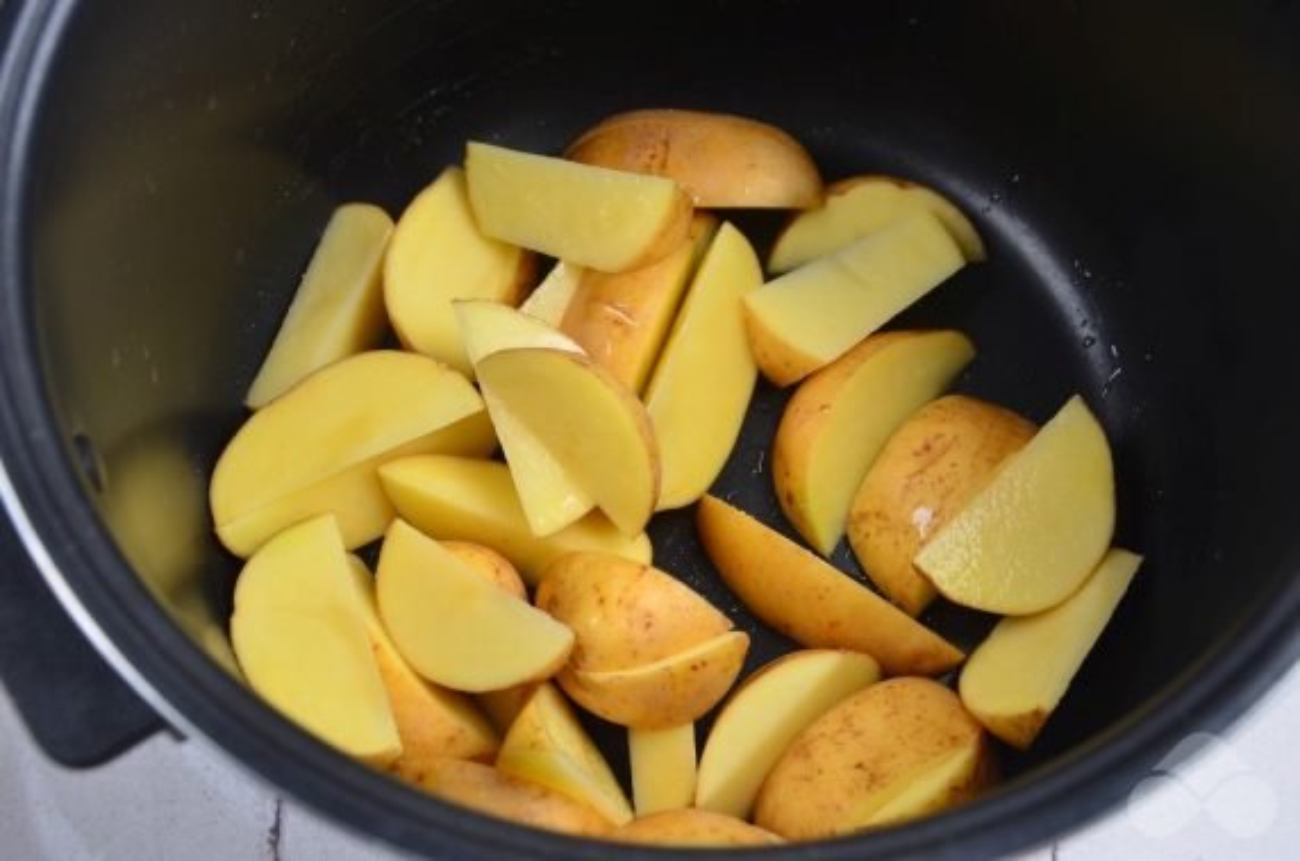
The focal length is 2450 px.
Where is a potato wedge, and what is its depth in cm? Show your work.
Location: (705, 373)
Edges: (678, 507), (735, 228)
Apparent span = √((735 − 678)² + (507 − 228)²) = 285 px
True span ≈ 6.8 cm
Distance from the camera = focal length × true span ÷ apparent span = 2450 × 6.8 ÷ 285 = 58.5 cm
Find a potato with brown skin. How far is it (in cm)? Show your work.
Location: (705, 157)
Edges: (580, 135), (819, 180)
Apparent span = √((819 − 580)² + (180 − 135)²) = 243 px
True span ≈ 6.0 cm
Distance from the camera = focal length × true span ÷ apparent span = 2450 × 6.0 ÷ 243 = 60.5 cm
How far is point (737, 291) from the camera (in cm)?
59.1
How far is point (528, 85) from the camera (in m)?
0.630
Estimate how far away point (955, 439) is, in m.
0.571
